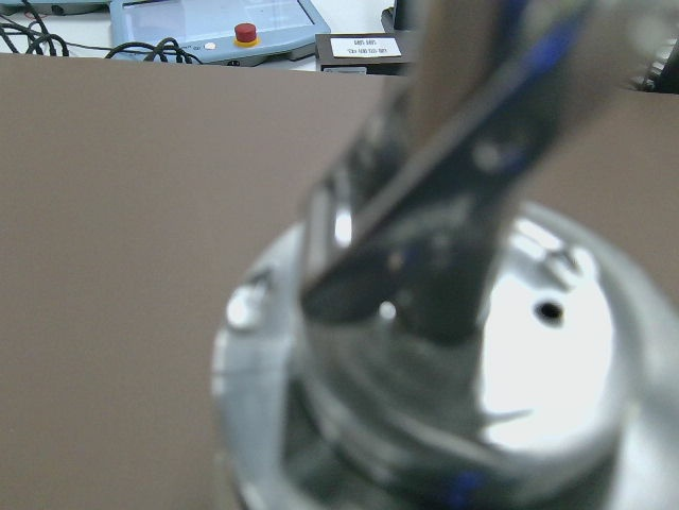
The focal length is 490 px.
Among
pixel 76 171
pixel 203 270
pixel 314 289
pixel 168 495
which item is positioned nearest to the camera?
pixel 314 289

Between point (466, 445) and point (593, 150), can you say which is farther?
point (593, 150)

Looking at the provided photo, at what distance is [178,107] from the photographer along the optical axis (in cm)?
42.5

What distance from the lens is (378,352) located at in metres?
0.154

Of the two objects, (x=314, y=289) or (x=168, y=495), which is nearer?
(x=314, y=289)

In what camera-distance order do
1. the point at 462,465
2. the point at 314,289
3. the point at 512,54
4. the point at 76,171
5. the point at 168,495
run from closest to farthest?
the point at 512,54 < the point at 462,465 < the point at 314,289 < the point at 168,495 < the point at 76,171

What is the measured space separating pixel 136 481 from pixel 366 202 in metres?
0.170

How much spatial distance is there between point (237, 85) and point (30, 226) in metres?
0.217

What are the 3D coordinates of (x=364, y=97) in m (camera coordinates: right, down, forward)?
(0.021, -0.141, 0.444)

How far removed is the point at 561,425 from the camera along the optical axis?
15.0cm

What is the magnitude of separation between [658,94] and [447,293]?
445mm

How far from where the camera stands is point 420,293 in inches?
5.72

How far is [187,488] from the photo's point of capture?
21.8 centimetres

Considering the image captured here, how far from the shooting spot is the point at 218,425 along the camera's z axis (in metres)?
0.239

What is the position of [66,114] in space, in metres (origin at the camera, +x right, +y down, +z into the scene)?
(-0.232, -0.118, 0.414)

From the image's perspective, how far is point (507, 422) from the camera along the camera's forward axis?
0.477 ft

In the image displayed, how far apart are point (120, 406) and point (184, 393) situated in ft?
0.101

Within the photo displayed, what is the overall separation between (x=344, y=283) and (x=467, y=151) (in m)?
0.057

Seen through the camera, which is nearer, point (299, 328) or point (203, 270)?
point (299, 328)

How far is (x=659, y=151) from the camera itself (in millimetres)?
399

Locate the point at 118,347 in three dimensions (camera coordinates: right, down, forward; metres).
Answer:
(-0.120, 0.051, 0.265)

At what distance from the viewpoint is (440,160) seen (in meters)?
0.117

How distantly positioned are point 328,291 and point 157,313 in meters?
0.162
